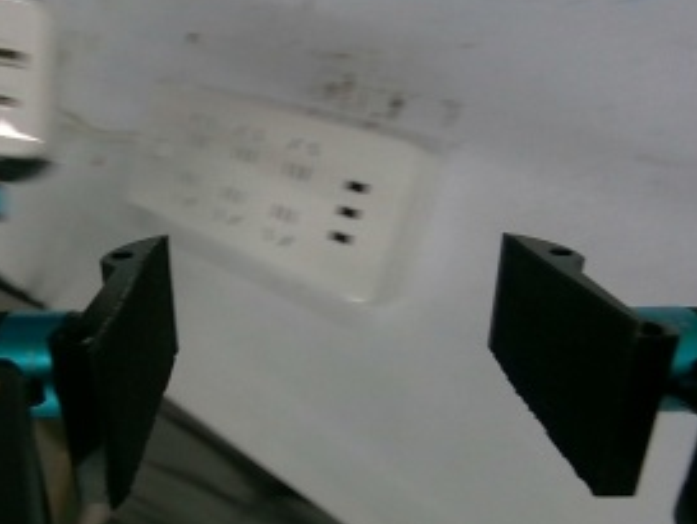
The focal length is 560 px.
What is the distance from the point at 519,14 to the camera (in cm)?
28.5

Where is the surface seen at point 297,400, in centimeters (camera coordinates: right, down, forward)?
(-3.2, 8.5, 34.0)

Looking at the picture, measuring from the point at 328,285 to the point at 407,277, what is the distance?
4.3 centimetres

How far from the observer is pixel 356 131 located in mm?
296

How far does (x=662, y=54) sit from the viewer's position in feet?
0.835

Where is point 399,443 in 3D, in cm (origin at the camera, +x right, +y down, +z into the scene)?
(2.7, 9.9, 30.6)

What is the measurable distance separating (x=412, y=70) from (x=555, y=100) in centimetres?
7.8

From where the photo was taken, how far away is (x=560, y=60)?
27.4 centimetres

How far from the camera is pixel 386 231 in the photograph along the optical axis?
11.19 inches

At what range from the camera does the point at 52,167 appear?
0.491 meters

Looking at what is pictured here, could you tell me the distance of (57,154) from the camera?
1.597ft

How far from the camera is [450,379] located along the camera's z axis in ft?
0.964

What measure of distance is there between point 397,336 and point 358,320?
25 mm

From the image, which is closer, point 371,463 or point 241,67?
point 371,463

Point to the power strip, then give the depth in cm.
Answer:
[284, 213], 31.7 cm

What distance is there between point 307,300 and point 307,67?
0.473 ft

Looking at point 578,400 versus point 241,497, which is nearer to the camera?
point 578,400
